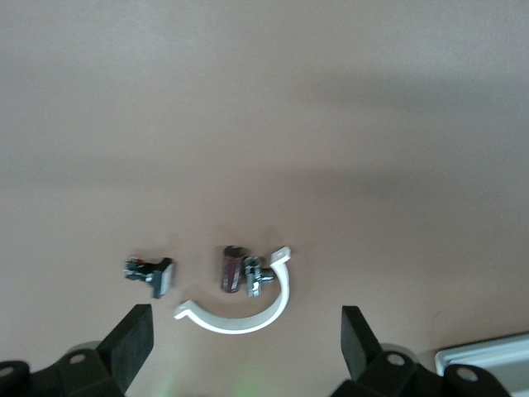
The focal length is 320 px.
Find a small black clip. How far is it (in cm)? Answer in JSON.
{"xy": [153, 275], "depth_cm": 43.7}
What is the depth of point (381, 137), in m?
0.382
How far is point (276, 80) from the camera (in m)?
0.356
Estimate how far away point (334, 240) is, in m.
0.441
